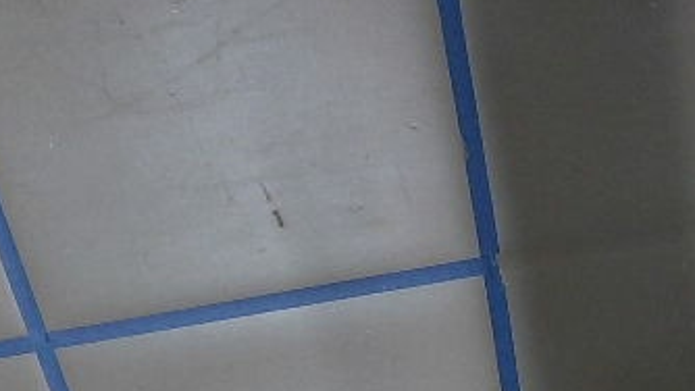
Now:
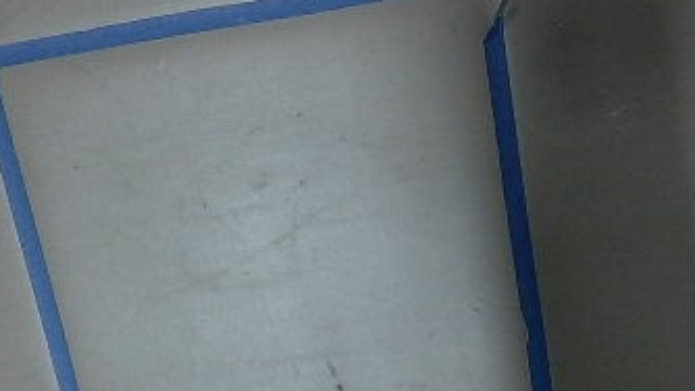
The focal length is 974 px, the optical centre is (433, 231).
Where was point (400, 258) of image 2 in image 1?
[332, 75]
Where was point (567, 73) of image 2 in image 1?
out of view
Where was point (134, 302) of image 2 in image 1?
[56, 129]
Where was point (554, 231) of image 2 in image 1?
[492, 43]
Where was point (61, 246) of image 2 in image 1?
out of view
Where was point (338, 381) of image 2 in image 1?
[273, 207]
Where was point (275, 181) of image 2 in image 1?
out of view
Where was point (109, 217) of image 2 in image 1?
[21, 37]
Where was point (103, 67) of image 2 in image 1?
out of view
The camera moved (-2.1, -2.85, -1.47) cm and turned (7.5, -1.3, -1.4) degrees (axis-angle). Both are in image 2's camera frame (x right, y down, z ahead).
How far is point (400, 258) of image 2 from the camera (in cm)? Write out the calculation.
Same point in image 1: (332, 75)
Lens distortion: small
Corrected for the turn = (332, 75) rotated by (-7.5, 1.3, 1.4) degrees = (358, 202)
Shift in y = 202 - 258 = -56 px
Pixels from centre = 202 - 231 = -29 px
Depth = (focal length × move down - pixels from centre × move ahead) / shift = (974 × (-2.85) - (-29) × (-1.47)) / (-56) = (-2775.9 - 42.63) / (-56) = -2818.53 / (-56) = 50.3 cm
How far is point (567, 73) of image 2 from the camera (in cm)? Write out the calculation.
Same point in image 1: out of view, so can't triangulate
Depth by eye ≈ 47.1 cm
